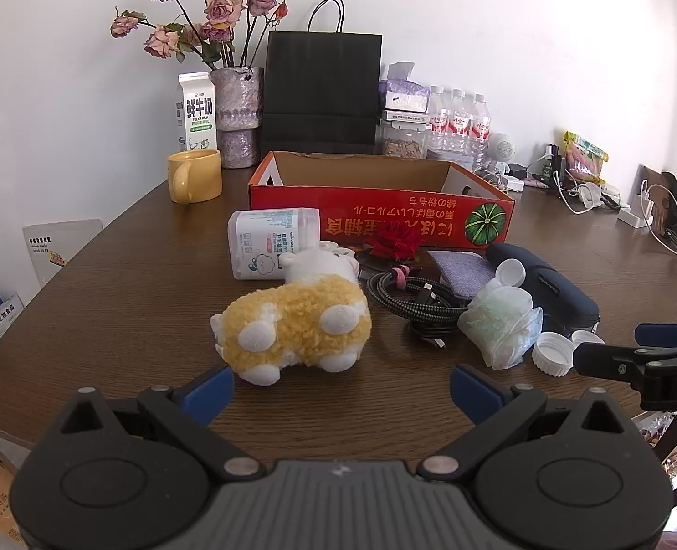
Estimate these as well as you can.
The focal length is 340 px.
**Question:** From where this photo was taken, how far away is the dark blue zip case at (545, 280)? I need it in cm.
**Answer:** It's about 26.9 centimeters away.

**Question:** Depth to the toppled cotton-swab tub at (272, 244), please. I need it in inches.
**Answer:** The camera is 11.7 inches from the toppled cotton-swab tub at (272, 244).

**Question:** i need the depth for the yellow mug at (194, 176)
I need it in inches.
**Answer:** It's 19.7 inches away.

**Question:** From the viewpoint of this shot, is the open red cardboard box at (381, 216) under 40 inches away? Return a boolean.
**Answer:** true

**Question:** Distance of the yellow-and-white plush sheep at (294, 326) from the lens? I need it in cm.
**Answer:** Close to 20.3 centimeters.

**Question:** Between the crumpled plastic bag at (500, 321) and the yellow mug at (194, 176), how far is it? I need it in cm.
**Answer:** Around 48.4 centimeters, point to point.

